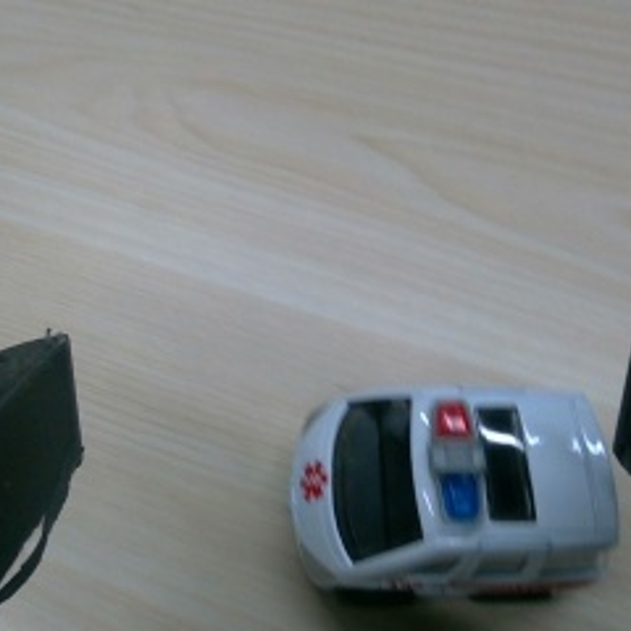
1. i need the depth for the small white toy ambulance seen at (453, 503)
9.9 centimetres
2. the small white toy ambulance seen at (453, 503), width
3.8 centimetres
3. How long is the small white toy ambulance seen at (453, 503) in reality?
5.9 centimetres
